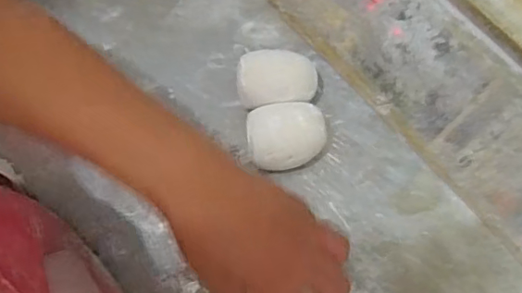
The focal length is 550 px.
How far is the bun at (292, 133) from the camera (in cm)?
42.8
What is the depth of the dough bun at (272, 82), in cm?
44.5
